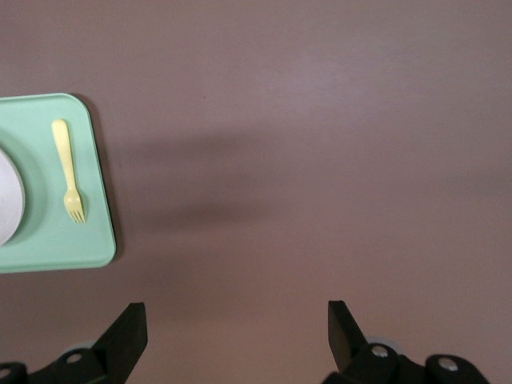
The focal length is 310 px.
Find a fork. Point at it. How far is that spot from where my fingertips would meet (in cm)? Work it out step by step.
Where the fingertips would meet: pixel (237, 305), depth: about 16.4 cm
Fork: pixel (59, 128), depth: about 44.0 cm
Forward = object depth - fingertip depth = 44.0 - 16.4 = 27.6 cm
Right of the fingertips: about -27.4 cm
Down from the fingertips: about -15.3 cm
Total distance = sqrt(forward^2 + right^2 + down^2) = sqrt(27.6^2 + (-27.4)^2 + (-15.3)^2) = 41.8 cm
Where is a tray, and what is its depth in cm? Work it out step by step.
Location: (49, 242)
Opposite edges: (48, 94), (58, 269)
Span in the image = sqrt((58 - 48)^2 + (269 - 94)^2) = 175 px
Real span: about 27.4 cm
Depth = focal length * real span / span in the image = 310 * 27.4 / 175 = 48.5 cm
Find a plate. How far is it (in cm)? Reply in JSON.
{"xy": [11, 186], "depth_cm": 46.8}
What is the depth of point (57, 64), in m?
0.42
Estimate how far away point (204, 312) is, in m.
0.52
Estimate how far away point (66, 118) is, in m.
0.44
